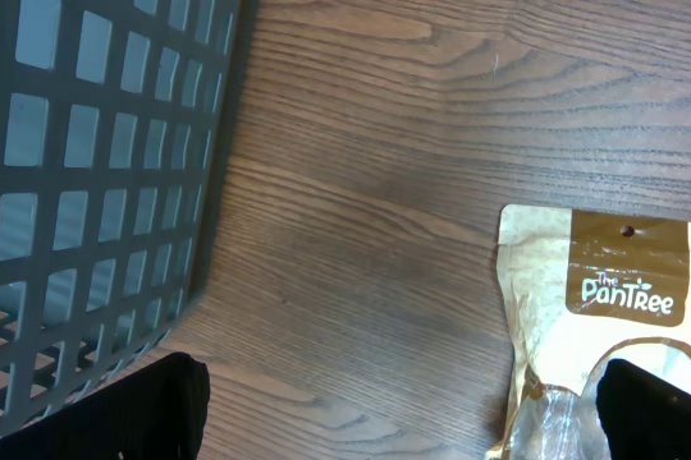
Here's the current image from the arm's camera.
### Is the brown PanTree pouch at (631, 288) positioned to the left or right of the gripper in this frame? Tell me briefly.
Right, that's it.

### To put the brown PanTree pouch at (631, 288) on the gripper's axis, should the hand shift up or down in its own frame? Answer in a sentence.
It's down in the gripper's frame.

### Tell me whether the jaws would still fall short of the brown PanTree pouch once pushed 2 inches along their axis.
Yes.

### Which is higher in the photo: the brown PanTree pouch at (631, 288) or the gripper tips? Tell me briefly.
In the photo, the brown PanTree pouch at (631, 288) appears higher than the gripper tips.

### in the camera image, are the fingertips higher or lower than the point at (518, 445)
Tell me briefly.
The fingertips are higher in the camera image.

